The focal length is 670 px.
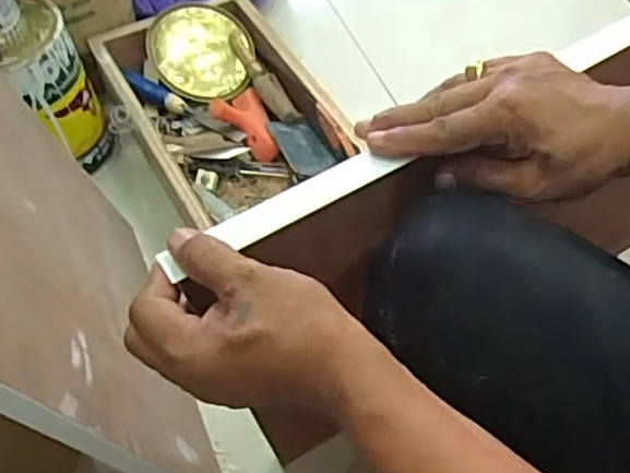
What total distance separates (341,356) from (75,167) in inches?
24.33

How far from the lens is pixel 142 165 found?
3.519 ft

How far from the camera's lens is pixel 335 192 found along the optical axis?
1.339 feet

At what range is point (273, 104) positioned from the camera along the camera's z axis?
1.002 metres

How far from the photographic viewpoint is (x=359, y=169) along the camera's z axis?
0.417 metres

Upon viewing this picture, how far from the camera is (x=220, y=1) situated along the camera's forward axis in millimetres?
1087

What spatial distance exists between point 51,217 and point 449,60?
85.3 cm

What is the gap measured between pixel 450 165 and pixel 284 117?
23.37 inches

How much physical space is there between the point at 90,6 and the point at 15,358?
73.3 cm

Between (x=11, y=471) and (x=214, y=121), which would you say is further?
(x=214, y=121)

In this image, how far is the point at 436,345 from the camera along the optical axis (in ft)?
1.196

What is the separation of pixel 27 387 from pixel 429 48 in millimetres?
1037

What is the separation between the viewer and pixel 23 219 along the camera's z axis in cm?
59.1

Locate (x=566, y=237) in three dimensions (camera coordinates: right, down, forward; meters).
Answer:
(0.149, 0.000, 0.383)

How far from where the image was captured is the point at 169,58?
104.0 centimetres

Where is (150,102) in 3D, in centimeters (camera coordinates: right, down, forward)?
(-23.6, -19.3, 104.8)

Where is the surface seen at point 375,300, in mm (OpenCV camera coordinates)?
(37, 39, 399)

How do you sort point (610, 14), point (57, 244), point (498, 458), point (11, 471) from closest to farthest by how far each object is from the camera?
point (498, 458) → point (57, 244) → point (11, 471) → point (610, 14)

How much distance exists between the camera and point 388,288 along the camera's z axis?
0.388 meters

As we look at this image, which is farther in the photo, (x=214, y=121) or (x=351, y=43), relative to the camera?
(x=351, y=43)

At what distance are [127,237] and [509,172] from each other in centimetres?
61.3

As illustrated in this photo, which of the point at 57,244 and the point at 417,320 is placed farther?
the point at 57,244

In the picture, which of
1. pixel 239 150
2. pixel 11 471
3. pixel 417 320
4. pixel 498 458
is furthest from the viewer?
pixel 239 150
